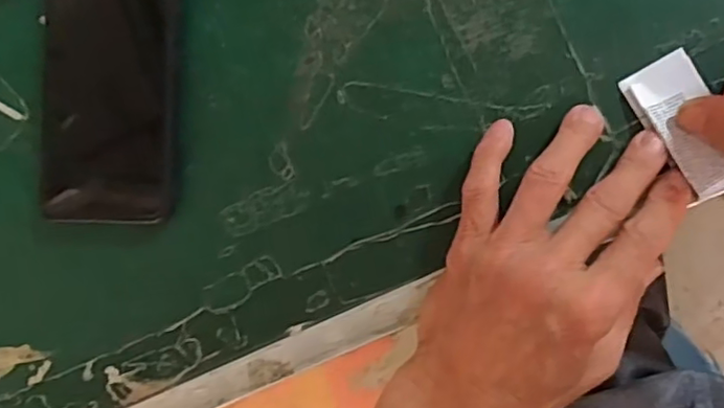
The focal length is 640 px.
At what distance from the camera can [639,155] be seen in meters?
0.299

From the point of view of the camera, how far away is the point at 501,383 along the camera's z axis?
281 millimetres

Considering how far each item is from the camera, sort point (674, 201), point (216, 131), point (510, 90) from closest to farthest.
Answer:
point (674, 201)
point (510, 90)
point (216, 131)

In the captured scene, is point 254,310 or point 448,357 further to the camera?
point 254,310

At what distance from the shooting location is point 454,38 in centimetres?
33.4

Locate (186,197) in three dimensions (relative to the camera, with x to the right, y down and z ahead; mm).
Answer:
(-96, -3, 360)

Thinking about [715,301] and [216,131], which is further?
[715,301]

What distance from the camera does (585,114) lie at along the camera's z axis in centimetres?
30.9

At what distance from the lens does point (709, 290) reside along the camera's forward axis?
964 mm

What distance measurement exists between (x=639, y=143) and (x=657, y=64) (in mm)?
42

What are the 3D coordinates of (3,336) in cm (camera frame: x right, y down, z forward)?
(-22.2, 8.3, 41.3)

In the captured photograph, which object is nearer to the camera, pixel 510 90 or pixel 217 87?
pixel 510 90

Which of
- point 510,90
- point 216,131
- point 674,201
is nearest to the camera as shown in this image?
point 674,201

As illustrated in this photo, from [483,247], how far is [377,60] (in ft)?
0.398

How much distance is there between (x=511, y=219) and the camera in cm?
28.8

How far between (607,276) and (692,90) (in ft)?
0.369

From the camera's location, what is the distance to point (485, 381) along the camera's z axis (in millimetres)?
286

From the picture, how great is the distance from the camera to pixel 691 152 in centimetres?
29.7

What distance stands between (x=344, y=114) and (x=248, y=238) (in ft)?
0.281

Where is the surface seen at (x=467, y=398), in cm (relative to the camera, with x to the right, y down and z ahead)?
(4.9, 9.1, 29.1)

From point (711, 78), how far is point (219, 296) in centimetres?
27.9

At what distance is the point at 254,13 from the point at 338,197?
112 mm

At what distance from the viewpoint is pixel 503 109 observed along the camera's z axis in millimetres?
326
